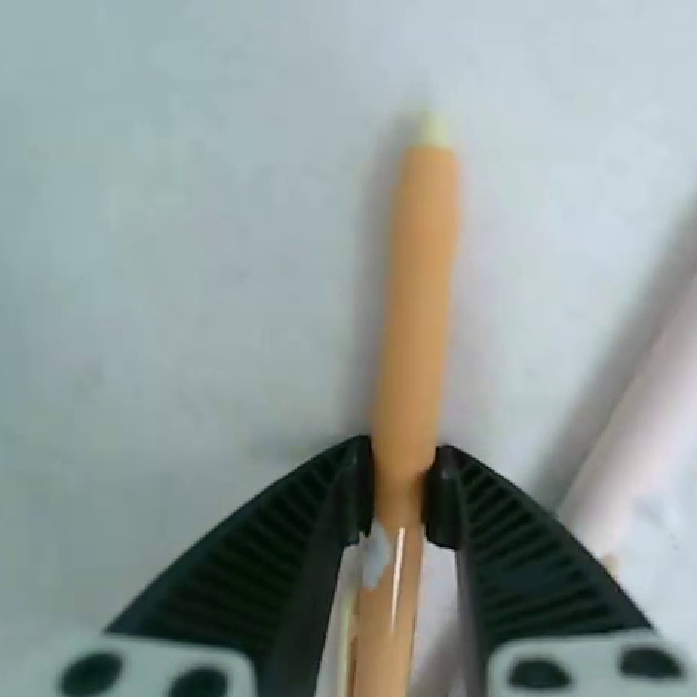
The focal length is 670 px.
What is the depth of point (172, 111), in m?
0.10
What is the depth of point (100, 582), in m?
0.13
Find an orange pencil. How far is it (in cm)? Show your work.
Pixel: (427, 195)
Endpoints: (374, 409), (438, 415)
Span in the image = √((438 − 374)² + (415 − 409)²) = 64 px
Physical span ≈ 1.1 cm
Distance = focal length × physical span / span in the image = 670 × 1.1 / 64 = 11.5 cm
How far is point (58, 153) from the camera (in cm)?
10.7
